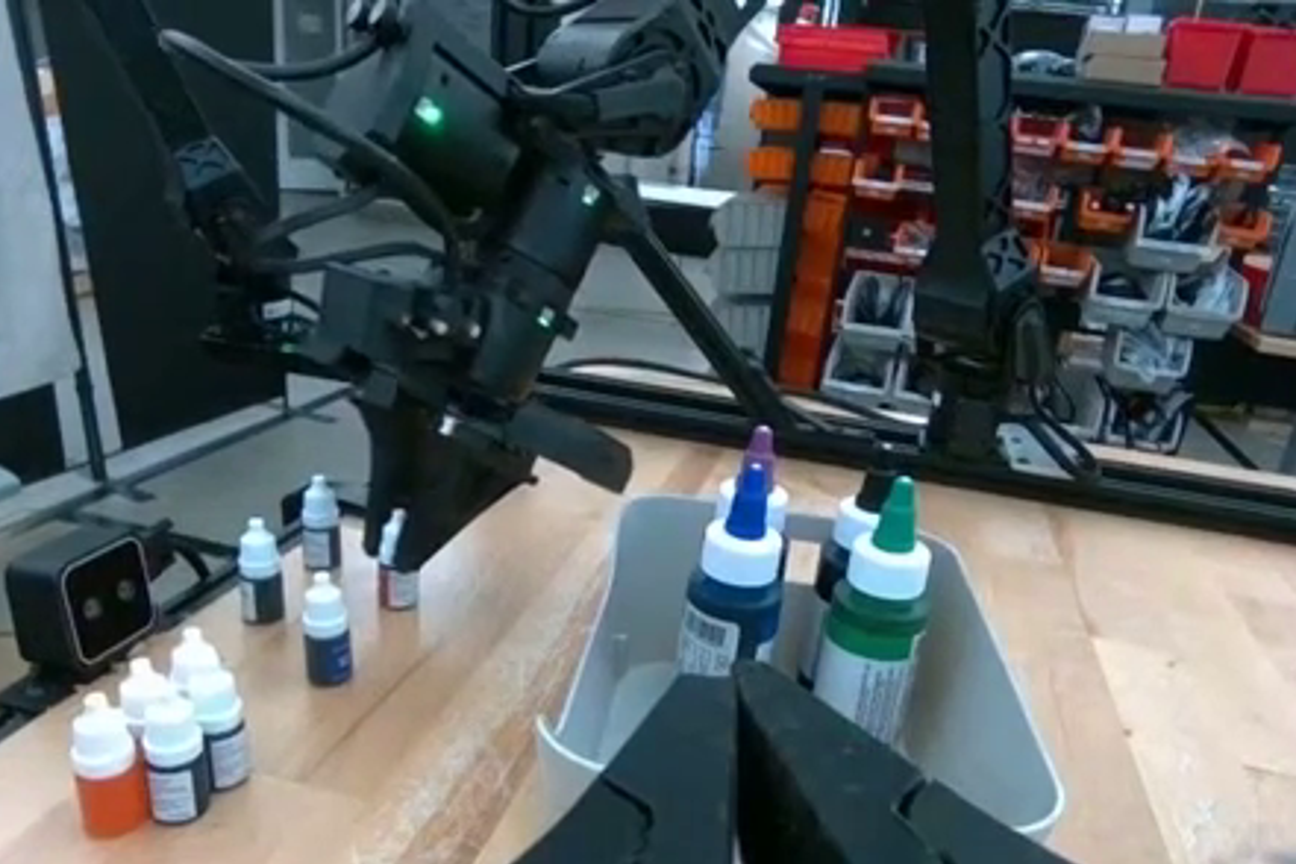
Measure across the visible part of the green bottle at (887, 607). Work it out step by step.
Physical size ≈ 3.2 cm
Opposite edges: (836, 595), (928, 617)
Size in pixels = √((928 − 836)² + (617 − 595)²) = 95 px
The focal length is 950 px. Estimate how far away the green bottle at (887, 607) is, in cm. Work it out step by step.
Depth = focal length × physical size / size in pixels = 950 × 3.2 / 95 = 32.0 cm
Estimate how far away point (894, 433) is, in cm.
73.9
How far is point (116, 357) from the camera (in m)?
2.519
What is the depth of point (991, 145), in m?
0.603
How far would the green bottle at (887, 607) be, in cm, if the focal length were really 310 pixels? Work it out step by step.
Depth = focal length × physical size / size in pixels = 310 × 3.2 / 95 = 10.4 cm
